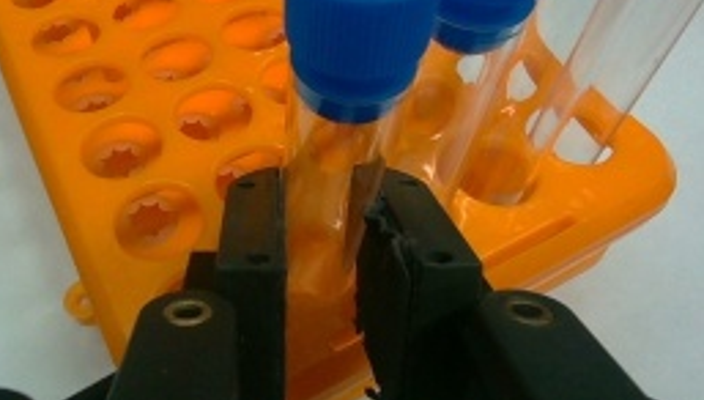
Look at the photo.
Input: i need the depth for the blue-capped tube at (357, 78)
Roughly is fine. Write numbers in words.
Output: five centimetres
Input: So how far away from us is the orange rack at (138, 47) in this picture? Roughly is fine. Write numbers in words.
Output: fifteen centimetres
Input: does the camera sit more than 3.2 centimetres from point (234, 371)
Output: yes
